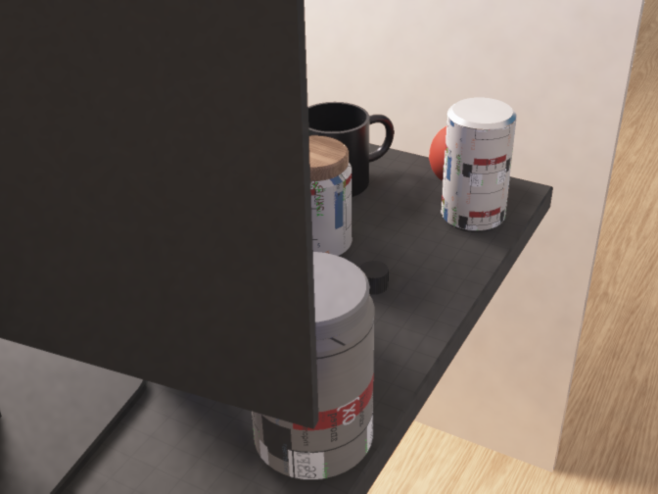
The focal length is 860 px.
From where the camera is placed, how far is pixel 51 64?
17.70 inches

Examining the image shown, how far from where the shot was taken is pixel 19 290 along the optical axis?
1.853ft

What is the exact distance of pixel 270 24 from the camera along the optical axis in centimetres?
38.7

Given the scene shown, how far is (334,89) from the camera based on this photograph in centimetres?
138.6

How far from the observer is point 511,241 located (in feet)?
2.81

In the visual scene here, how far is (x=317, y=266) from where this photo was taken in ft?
1.91

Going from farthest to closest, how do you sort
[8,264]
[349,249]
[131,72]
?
1. [349,249]
2. [8,264]
3. [131,72]

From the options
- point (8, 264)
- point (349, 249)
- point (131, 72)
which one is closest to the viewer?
point (131, 72)

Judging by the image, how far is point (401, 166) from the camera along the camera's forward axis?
0.99m

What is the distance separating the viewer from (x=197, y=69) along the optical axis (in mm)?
416

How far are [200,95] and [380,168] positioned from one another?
0.58m

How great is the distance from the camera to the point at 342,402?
56.9 centimetres

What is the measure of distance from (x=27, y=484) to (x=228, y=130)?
324 mm

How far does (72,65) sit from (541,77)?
2.900ft

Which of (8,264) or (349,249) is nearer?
(8,264)

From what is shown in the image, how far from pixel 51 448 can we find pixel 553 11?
0.86m

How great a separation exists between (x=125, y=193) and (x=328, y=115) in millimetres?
501

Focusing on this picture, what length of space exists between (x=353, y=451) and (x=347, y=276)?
129 mm

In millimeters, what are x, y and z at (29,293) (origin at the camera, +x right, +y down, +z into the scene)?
(-196, 30, 562)

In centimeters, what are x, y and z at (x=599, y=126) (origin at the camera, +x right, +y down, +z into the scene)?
(37.9, -16.8, 119.7)

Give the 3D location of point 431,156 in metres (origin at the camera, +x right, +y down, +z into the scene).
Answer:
(0.111, -0.098, 0.927)
